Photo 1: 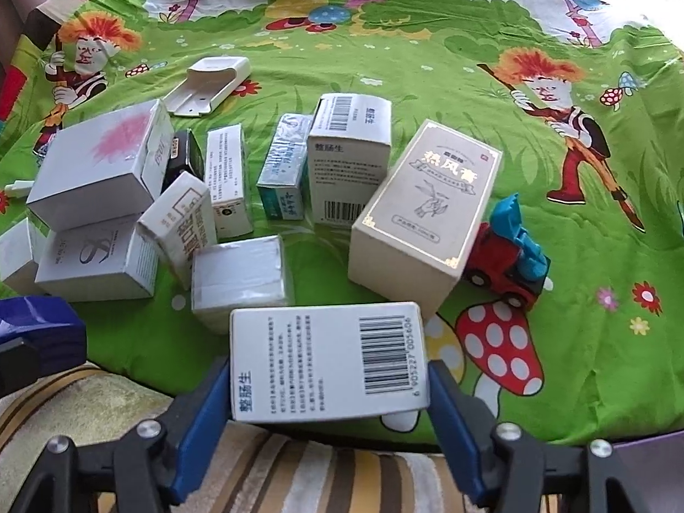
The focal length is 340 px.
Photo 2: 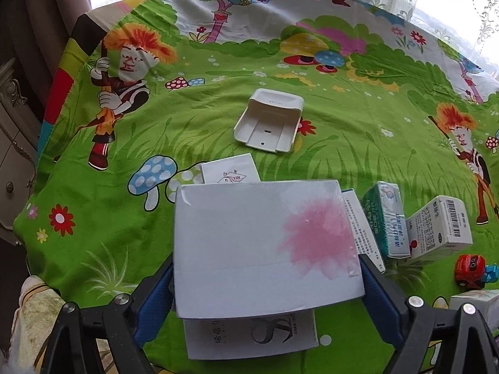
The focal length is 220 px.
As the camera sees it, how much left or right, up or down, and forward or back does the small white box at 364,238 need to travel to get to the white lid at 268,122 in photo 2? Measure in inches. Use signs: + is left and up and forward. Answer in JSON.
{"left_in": 2.8, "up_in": 4.5, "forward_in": 3.6}
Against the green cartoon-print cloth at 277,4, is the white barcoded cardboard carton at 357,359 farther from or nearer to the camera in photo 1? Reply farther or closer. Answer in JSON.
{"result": "closer"}
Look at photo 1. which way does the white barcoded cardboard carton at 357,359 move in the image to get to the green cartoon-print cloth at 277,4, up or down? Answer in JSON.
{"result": "up"}
